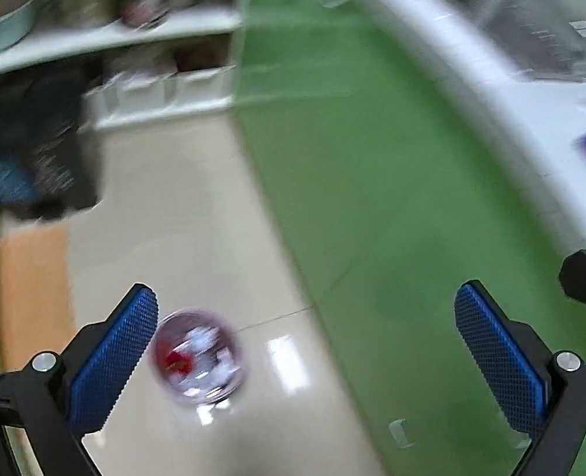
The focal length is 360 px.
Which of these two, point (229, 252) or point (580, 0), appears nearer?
point (580, 0)

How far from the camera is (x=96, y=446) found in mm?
719

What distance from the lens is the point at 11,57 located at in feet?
2.366

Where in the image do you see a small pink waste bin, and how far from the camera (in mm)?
(196,357), 850 mm

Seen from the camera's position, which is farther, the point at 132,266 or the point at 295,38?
the point at 132,266

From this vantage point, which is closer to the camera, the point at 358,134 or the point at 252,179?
the point at 358,134

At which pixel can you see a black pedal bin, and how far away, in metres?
(25,153), 0.710 metres

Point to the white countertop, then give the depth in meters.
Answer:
(507,66), 0.338 meters

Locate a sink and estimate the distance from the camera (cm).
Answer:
(525, 2), 59.2 cm

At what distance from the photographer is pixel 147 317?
0.107 m

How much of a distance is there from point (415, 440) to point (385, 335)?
0.257 metres

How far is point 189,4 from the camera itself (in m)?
0.942

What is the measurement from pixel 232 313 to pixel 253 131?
1.846ft

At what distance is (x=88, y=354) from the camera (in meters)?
0.075

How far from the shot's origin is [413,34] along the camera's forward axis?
35.4 centimetres

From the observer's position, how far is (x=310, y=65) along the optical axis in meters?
0.634

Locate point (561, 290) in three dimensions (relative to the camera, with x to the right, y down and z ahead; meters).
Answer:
(0.258, 0.061, 0.275)

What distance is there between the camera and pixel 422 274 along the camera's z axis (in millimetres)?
498

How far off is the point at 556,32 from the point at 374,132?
52.7 cm

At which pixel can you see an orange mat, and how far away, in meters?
(31,293), 0.857 meters

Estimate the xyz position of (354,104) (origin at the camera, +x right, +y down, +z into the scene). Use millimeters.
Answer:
(99, -212, 536)

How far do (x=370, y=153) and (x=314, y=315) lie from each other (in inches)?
23.56
